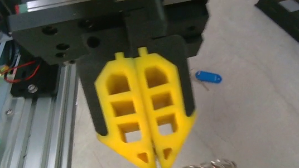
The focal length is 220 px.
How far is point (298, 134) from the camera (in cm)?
34.9
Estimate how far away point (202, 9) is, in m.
0.126
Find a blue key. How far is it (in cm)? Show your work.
Location: (208, 77)
Endpoints: (194, 75), (222, 78)
Size in pixels = √((222 - 194)² + (78 - 75)²) = 28 px
Physical size ≈ 5.1 cm
Distance = focal length · physical size / size in pixels = 220 · 5.1 / 28 = 40.1 cm
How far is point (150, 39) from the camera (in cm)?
10.4
